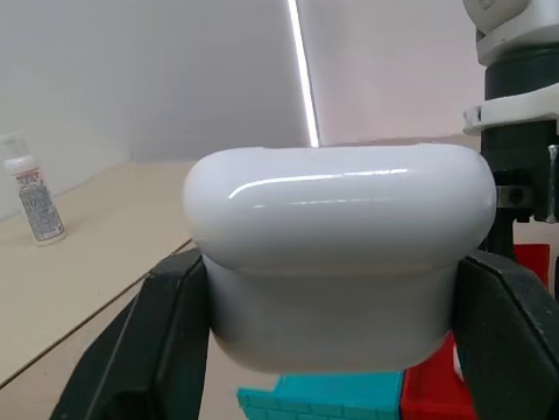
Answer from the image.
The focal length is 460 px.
what depth is the case seen at 338,252 at
(in metres) Just the number.
0.076
What's the depth to point 476,383 (metres)? Just the number.
0.078
How much distance lies between point 537,289 and the case seen at 338,252, point to point (metres)? Just the number.
0.033
